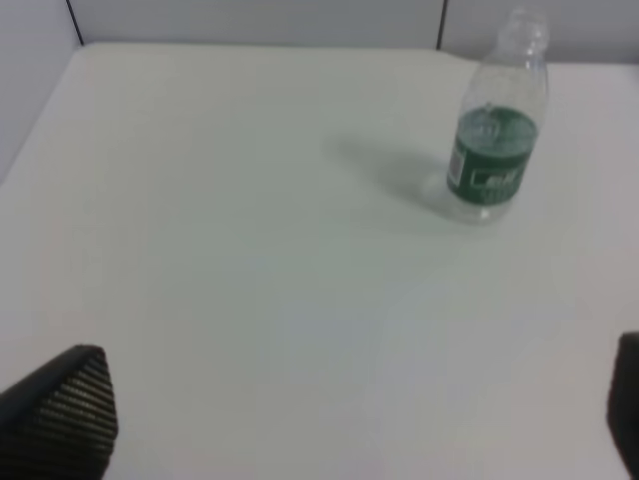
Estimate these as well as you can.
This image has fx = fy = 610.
Question: distance from camera to pixel (x=602, y=220)?
a. 24.3 cm b. 48.8 cm
Answer: b

Question: What is the distance between the camera and pixel (x=352, y=393)?
a. 72.8 cm b. 37.8 cm
Answer: b

Question: In terms of distance to the camera, which is greater: pixel (x=297, y=252) or pixel (x=613, y=152)?
a. pixel (x=613, y=152) b. pixel (x=297, y=252)
Answer: a

Question: How far does the camera sit from pixel (x=76, y=323)?
a. 26.5 cm b. 41.9 cm
Answer: b

Question: Pixel (x=242, y=27) or pixel (x=342, y=282), which one's closer?
a. pixel (x=342, y=282) b. pixel (x=242, y=27)
Answer: a

Question: What distance is there between pixel (x=602, y=220) and pixel (x=76, y=323)?
a. 11.4 cm b. 76.0 cm c. 21.5 cm d. 40.4 cm
Answer: d

Question: How far apart are pixel (x=352, y=393) and pixel (x=297, y=252) in real space, point to point?
a. 22.4 cm b. 12.8 cm
Answer: b

